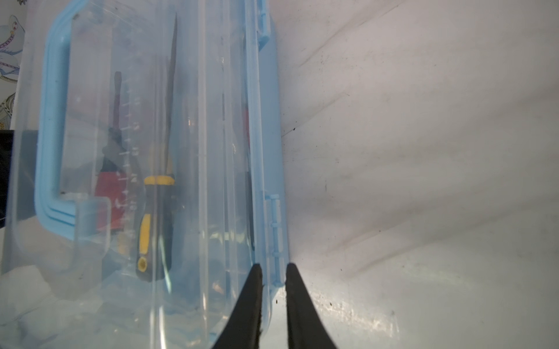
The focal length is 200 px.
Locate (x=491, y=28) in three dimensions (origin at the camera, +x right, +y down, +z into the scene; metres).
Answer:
(0.159, -0.092, 0.141)

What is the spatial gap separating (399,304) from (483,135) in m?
0.129

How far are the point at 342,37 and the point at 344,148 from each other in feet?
0.316

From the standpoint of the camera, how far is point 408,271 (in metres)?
0.146

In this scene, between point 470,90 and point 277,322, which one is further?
point 277,322

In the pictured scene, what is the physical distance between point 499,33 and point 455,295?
0.176 m

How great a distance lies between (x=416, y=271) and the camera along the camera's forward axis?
5.68 inches

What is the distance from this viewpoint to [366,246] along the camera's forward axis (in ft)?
0.517

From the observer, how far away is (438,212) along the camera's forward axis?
14.3cm

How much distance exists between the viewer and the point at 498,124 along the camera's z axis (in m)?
0.135

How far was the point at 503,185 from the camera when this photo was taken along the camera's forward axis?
13.1 centimetres

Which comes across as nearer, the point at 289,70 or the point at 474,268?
the point at 474,268

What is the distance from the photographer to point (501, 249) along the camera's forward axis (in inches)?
5.07

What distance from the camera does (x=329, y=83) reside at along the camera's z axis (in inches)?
7.06

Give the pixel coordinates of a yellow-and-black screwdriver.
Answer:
(156, 217)

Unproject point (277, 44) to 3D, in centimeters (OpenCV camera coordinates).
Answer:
(0.6, -11.6, 20.2)

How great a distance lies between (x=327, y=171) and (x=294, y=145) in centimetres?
3.9

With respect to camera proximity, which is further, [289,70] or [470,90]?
[289,70]
